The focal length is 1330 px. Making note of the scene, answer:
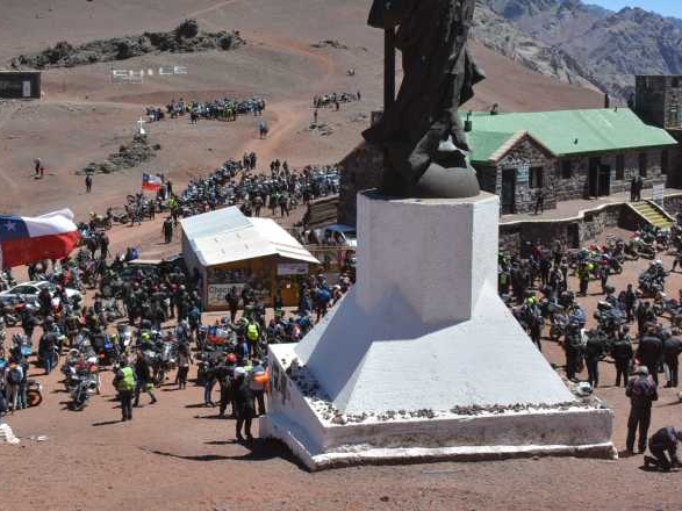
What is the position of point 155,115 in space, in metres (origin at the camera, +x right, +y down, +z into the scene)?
(-9.49, -7.15, 67.75)

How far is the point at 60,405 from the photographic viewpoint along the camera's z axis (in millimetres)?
23422

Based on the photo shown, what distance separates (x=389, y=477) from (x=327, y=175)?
3456 centimetres

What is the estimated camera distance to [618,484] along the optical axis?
14.7m

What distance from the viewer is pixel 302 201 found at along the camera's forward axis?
4745cm

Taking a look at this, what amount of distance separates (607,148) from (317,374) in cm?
3108

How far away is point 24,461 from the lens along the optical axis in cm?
1635

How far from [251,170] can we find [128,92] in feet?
76.4

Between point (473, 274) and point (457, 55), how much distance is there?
9.17ft

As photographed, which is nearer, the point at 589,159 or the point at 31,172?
the point at 589,159

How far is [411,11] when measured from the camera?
16812mm

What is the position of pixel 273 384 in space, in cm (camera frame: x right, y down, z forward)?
(-93, 178, 1832)

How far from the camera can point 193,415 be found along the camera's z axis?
2180 centimetres

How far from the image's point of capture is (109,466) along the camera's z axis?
15.8 m

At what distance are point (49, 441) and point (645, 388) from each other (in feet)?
26.6

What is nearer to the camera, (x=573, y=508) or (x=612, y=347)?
(x=573, y=508)

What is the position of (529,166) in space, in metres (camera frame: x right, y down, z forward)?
(5.90, -2.79, 42.04)

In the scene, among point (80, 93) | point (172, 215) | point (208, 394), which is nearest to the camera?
point (208, 394)

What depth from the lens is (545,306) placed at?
96.4 feet

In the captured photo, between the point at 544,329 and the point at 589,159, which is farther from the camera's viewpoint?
the point at 589,159

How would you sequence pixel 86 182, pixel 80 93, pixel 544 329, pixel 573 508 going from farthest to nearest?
pixel 80 93 → pixel 86 182 → pixel 544 329 → pixel 573 508

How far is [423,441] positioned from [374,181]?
26680 mm

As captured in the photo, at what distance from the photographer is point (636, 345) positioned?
27499mm
